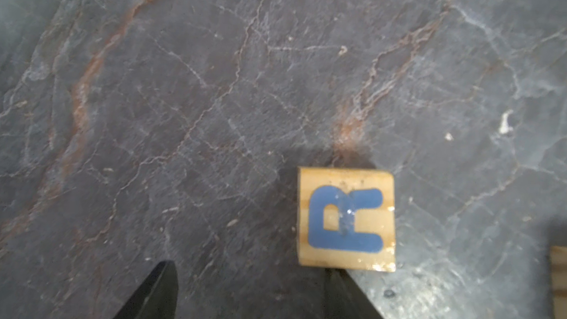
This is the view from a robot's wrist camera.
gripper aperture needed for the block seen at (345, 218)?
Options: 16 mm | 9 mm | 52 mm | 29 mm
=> 29 mm
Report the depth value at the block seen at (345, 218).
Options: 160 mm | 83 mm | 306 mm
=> 83 mm
